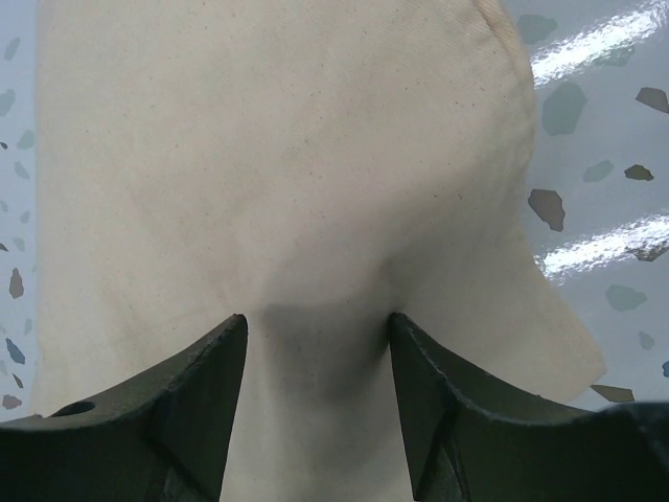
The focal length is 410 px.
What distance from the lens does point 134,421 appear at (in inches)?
2.54

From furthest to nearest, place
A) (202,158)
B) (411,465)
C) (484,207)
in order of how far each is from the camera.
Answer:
(202,158) → (484,207) → (411,465)

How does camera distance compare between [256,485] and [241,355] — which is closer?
[241,355]

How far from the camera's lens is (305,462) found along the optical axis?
0.524 feet

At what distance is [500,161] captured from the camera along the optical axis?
0.126m

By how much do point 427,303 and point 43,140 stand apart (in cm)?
18.3

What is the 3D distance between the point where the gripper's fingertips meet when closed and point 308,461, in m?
0.058

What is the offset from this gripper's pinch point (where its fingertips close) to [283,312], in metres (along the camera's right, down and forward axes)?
(-0.013, -0.003, 0.000)

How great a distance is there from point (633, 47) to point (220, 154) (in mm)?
164

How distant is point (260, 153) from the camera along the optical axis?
14.7 cm

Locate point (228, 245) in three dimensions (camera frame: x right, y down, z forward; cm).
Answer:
(-4.3, -0.4, 15.5)

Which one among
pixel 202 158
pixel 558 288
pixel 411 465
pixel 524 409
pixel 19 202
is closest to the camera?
pixel 524 409

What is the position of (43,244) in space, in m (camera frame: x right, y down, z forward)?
(-0.143, -0.005, 0.194)

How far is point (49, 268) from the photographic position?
19.4cm

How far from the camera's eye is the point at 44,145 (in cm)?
18.2

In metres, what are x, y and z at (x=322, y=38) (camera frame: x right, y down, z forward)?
(-0.006, -0.072, 0.136)

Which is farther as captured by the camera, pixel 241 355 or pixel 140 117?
pixel 140 117

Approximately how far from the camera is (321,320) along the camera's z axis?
0.144 metres

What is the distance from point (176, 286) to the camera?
0.164m

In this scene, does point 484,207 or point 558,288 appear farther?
point 558,288

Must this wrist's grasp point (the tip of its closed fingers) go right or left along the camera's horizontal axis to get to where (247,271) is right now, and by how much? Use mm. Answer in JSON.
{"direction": "left", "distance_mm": 27}

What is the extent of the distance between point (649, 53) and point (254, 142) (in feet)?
0.506

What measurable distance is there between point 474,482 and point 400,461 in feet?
0.351

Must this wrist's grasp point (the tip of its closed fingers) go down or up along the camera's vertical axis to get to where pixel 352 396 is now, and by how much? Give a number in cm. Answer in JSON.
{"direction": "down", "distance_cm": 2.9}

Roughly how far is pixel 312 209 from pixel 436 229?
0.140ft

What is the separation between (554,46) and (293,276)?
0.140 metres

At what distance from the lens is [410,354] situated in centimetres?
11.4
